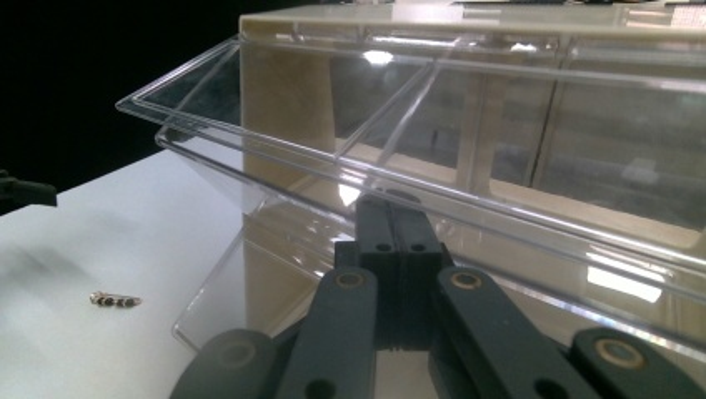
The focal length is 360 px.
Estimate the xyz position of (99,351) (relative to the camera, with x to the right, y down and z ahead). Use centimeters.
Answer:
(-22.5, 13.6, 31.9)

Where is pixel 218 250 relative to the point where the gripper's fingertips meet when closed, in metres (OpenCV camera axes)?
(-0.167, 0.054, 0.317)

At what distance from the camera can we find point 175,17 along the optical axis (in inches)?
45.87

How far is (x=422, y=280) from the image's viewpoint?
0.081 meters

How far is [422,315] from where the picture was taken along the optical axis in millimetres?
82

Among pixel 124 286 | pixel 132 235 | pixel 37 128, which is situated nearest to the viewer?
pixel 124 286

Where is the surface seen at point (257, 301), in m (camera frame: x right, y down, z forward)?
(-0.077, 0.083, 0.293)

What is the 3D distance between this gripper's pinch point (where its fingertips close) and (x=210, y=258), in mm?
355

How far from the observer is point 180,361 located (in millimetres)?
306

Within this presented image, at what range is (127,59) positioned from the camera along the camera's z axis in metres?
1.091

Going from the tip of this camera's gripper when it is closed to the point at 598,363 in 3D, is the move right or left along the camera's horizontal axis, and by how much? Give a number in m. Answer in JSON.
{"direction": "right", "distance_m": 0.027}

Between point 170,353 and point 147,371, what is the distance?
21mm

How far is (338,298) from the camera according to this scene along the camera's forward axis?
6.5 cm

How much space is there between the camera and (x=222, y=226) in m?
0.468

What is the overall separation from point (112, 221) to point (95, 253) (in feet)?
0.219

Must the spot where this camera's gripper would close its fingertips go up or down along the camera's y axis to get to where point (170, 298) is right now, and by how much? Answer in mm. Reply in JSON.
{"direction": "down", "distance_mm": 95}

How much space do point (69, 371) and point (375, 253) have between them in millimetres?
357

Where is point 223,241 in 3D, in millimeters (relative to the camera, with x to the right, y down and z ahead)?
(-158, 53, 444)

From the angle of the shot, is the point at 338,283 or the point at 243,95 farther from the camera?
the point at 243,95

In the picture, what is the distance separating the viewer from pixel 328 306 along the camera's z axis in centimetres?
6.3

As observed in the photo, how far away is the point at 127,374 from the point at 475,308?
13.35 inches

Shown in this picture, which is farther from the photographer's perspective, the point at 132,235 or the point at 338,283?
the point at 132,235

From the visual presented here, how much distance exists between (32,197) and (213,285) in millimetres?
217

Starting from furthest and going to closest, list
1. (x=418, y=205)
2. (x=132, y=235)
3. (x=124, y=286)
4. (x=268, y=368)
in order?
(x=132, y=235)
(x=124, y=286)
(x=418, y=205)
(x=268, y=368)

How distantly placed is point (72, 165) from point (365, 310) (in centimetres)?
132.3

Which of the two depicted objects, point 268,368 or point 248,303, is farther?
point 248,303

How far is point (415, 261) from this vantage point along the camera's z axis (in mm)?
80
